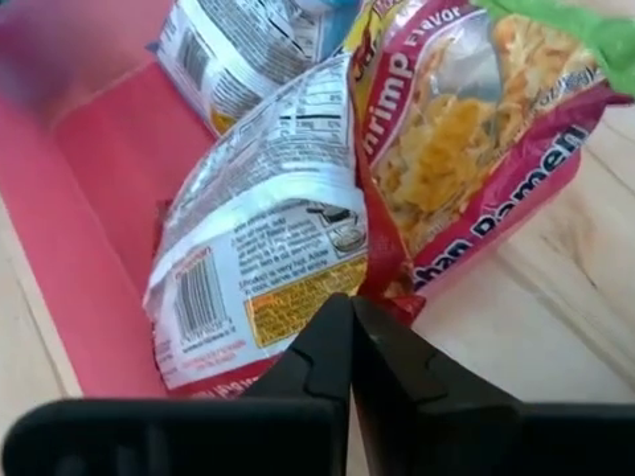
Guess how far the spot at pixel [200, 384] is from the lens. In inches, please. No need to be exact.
5 in, roughly.
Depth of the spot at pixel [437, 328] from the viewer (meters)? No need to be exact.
Estimated at 0.20 m.
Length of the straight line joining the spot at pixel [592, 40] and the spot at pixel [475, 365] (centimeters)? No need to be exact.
Around 13 cm, point to point.
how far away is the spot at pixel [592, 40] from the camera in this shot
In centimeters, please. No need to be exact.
I'd say 12 cm.
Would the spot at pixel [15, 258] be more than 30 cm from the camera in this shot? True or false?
false
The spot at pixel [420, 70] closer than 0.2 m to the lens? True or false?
true
